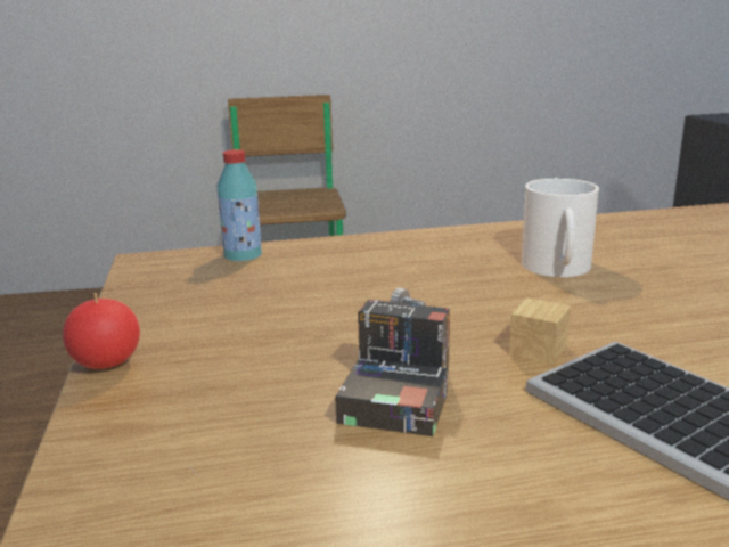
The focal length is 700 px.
The mug at pixel <559, 227> lies at roughly 35.2 inches from the camera.
Looking at the cube at pixel <539, 331> and the box at pixel <392, 397>, the camera sits closer to the box.
The bottle at pixel <238, 209> has a depth from the camera of 38.5 inches.
